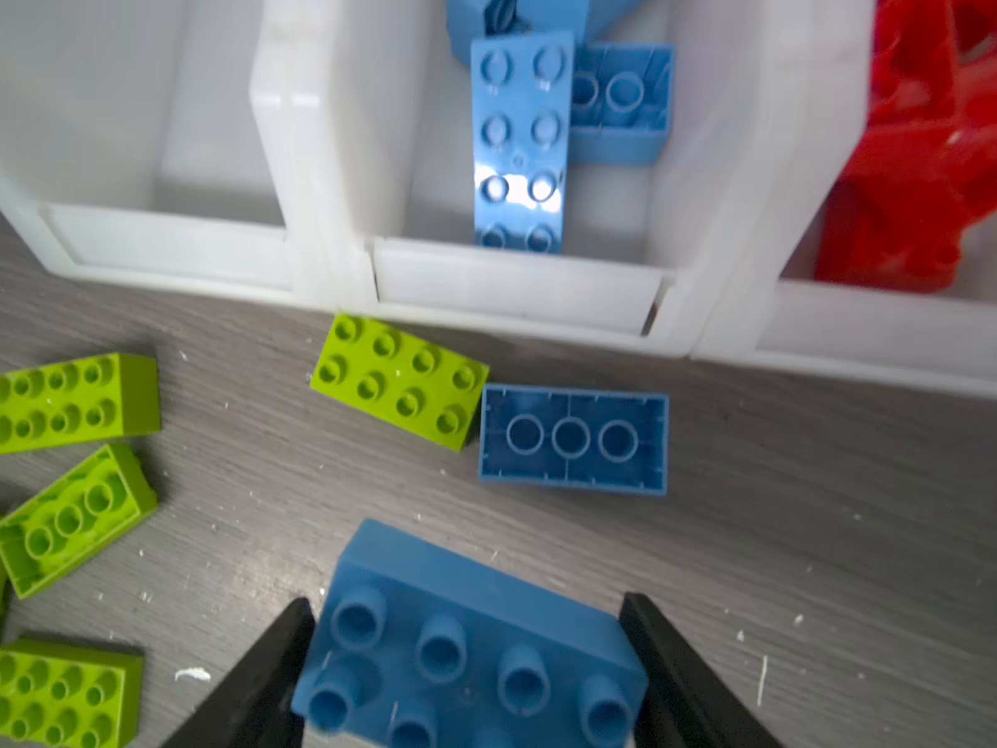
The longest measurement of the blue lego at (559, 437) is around 0.06 metres.
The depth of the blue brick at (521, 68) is 0.13 metres.
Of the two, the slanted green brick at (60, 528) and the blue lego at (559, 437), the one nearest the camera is the blue lego.
